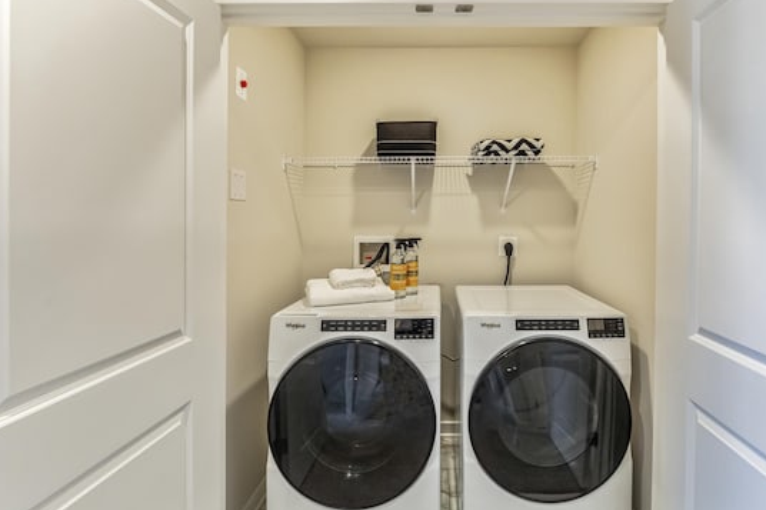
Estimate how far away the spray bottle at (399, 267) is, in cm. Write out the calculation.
Edge pixels: (399, 242), (397, 298)
Physical size ≈ 23.8 cm
Size in pixels = sqrt((399 - 397)^2 + (298 - 242)^2) = 56 px
Focal length ≈ 490 px
Depth = focal length * physical size / size in pixels = 490 * 23.8 / 56 = 208.2 cm
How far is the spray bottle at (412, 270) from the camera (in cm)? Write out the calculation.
Edge pixels: (411, 238), (411, 295)
Physical size ≈ 25.7 cm
Size in pixels = 295 - 238 = 57 px
Depth = focal length * physical size / size in pixels = 490 * 25.7 / 57 = 220.9 cm
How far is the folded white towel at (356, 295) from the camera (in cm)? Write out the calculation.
Edge pixels: (304, 296), (393, 291)
Physical size ≈ 34.7 cm
Size in pixels = sqrt((393 - 304)^2 + (296 - 291)^2) = 89 px
Depth = focal length * physical size / size in pixels = 490 * 34.7 / 89 = 191.0 cm
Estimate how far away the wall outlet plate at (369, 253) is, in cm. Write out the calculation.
Edge pixels: (352, 247), (394, 247)
Physical size ≈ 23.6 cm
Size in pixels = 394 - 352 = 42 px
Depth = focal length * physical size / size in pixels = 490 * 23.6 / 42 = 275.3 cm
